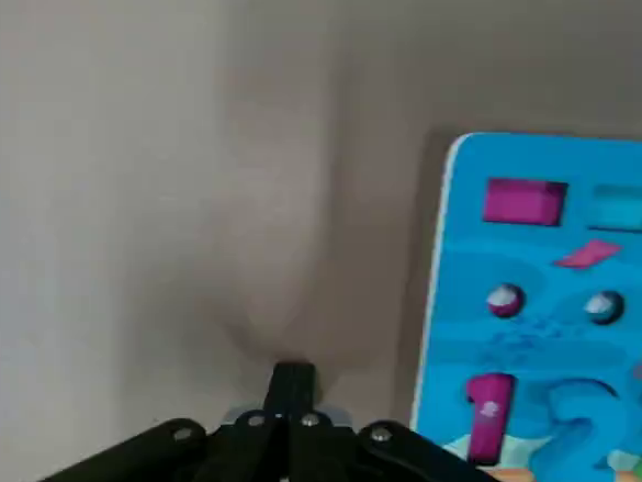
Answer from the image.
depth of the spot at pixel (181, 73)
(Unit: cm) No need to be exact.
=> 13
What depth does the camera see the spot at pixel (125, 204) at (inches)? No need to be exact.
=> 6
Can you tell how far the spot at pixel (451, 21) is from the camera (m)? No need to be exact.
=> 0.13
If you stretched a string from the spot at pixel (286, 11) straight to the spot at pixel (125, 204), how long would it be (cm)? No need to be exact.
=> 8
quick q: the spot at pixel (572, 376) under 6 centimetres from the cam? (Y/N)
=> N
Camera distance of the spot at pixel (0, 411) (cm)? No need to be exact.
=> 16
